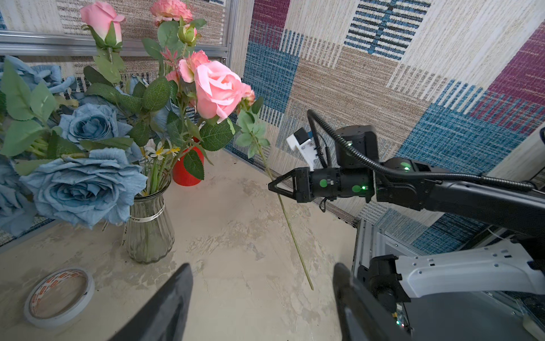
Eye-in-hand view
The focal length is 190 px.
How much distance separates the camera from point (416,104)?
0.532 m
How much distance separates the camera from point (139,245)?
0.419 m
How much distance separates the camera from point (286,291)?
0.475 m
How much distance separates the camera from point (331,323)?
0.446 m
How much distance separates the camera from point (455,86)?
0.483 m
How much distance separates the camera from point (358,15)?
0.521 m
